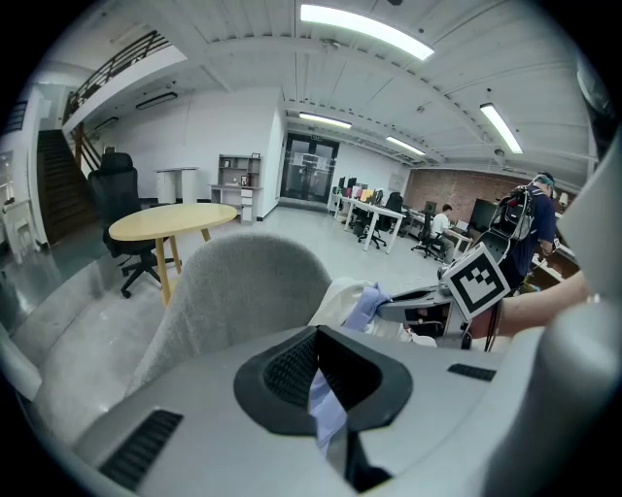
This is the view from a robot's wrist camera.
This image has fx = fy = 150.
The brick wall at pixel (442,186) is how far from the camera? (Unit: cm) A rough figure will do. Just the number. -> 336
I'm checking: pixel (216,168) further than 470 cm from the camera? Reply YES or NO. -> NO
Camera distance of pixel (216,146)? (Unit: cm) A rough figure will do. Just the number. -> 221
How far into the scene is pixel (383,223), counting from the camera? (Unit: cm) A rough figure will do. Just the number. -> 258
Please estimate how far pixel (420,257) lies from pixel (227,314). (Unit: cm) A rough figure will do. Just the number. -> 351
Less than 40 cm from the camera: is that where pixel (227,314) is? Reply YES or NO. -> YES
